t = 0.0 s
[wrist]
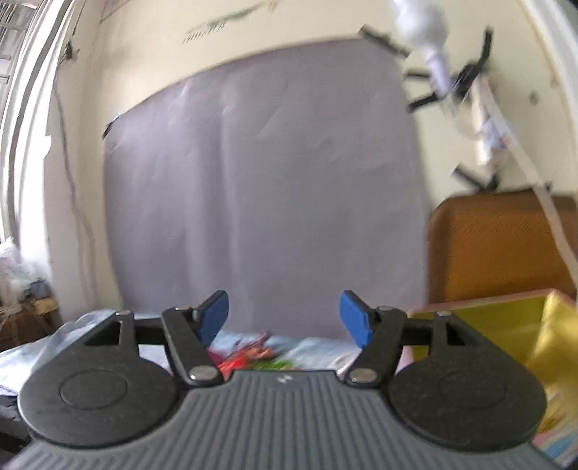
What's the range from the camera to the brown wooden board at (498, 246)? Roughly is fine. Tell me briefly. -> Depth: 328 millimeters.
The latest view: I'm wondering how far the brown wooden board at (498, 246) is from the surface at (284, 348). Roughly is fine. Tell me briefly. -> Around 395 millimeters.
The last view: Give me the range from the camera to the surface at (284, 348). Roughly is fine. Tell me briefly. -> Maybe 428 millimeters.
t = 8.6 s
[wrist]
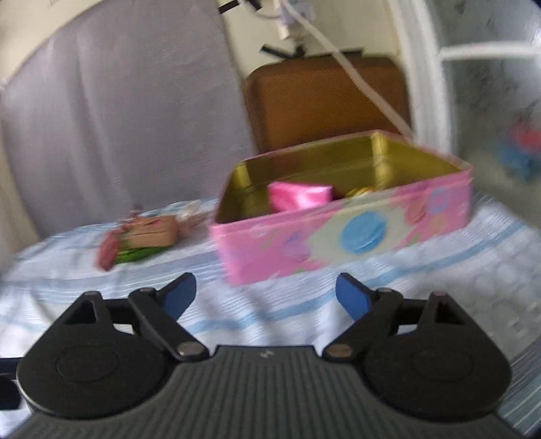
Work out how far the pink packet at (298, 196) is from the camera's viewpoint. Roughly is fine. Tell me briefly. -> 348 millimeters or so.
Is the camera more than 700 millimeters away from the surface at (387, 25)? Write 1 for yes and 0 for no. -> 0
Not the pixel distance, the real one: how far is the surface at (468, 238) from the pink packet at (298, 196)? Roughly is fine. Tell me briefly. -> Close to 235 millimeters.
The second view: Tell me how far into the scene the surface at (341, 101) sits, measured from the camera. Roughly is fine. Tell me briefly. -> Somewhere near 456 millimeters.
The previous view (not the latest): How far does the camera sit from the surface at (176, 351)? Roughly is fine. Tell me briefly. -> 64 millimeters, roughly.
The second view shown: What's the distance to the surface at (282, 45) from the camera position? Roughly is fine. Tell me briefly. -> It's roughly 423 millimeters from the lens.
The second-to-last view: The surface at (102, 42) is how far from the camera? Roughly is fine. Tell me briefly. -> Close to 651 millimeters.
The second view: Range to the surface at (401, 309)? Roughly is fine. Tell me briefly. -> The depth is 78 millimeters.
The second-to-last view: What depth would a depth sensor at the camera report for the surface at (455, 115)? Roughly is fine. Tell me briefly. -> 354 millimeters.
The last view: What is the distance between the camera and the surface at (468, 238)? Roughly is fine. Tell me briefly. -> I'd estimate 221 millimeters.
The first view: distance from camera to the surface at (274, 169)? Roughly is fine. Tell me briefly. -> Its depth is about 469 millimeters.
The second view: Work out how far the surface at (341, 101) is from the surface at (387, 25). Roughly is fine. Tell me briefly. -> That's roughly 240 millimeters.
